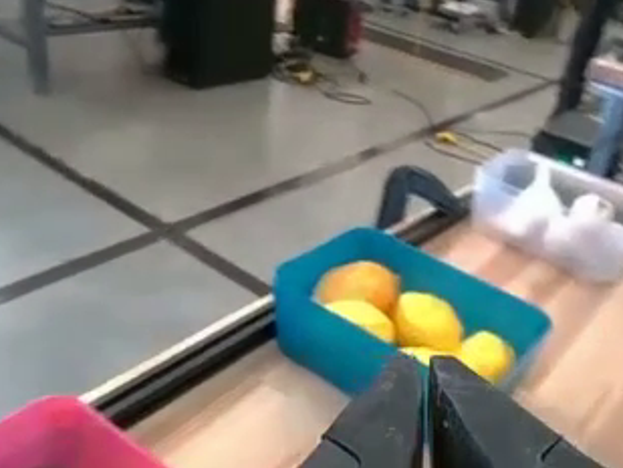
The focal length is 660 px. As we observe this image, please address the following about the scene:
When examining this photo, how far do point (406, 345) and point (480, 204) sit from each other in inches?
10.82

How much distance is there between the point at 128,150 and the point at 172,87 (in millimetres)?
883

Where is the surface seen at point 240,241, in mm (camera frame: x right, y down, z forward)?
(-246, 28, 2364)

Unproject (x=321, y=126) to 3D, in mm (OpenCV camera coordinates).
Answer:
(61, -558, 3456)

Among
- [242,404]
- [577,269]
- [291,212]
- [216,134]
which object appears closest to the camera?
[242,404]

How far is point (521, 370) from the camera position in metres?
0.438

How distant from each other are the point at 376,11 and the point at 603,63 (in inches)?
166.00

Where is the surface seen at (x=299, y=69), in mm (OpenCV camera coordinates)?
(-64, -1003, 4098)

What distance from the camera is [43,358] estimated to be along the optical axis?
1.735 metres

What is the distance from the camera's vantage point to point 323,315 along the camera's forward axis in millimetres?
452

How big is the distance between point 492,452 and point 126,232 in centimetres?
236.2

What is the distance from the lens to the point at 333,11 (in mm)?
4403

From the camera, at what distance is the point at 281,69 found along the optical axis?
4.133m

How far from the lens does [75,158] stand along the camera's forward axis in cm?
281.5

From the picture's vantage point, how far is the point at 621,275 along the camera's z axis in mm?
677

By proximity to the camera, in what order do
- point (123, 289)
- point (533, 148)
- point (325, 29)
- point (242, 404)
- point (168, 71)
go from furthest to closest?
1. point (325, 29)
2. point (168, 71)
3. point (533, 148)
4. point (123, 289)
5. point (242, 404)

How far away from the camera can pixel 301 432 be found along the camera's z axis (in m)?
0.437

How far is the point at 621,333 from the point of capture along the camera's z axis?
22.83 inches

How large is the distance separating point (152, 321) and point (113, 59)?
2.519 m

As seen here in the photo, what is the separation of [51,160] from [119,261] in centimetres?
82.9

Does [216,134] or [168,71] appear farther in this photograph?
[168,71]

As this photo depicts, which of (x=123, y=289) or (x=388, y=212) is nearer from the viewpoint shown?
(x=388, y=212)

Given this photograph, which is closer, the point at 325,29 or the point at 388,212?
the point at 388,212
